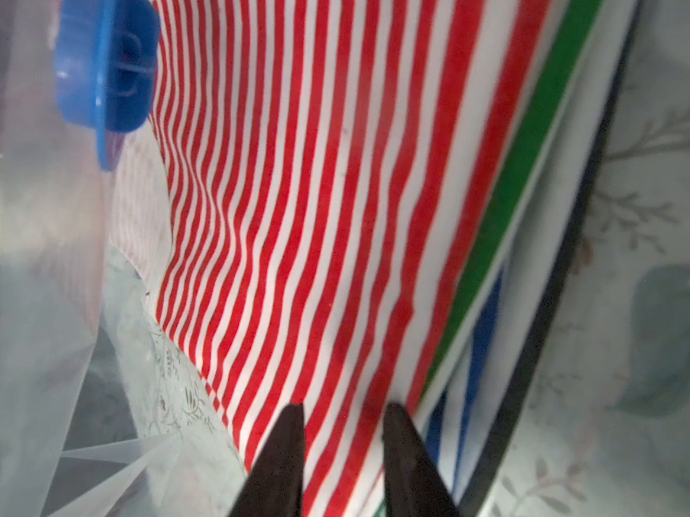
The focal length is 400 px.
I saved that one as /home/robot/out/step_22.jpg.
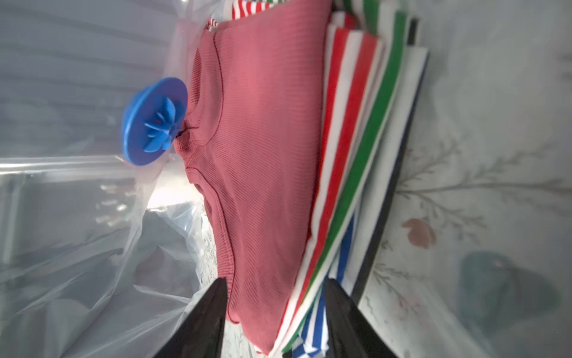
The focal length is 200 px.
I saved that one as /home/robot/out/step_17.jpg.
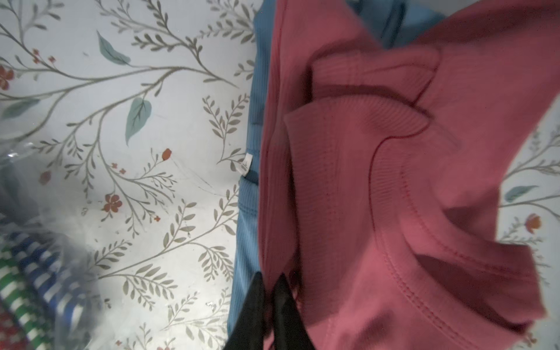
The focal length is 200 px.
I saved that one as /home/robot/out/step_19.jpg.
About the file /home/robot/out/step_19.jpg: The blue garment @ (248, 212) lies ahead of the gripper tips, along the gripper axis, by 4.9 cm.
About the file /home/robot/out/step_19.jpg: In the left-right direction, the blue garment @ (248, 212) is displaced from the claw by 1.7 cm to the left.
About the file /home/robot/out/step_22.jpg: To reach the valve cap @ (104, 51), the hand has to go left.
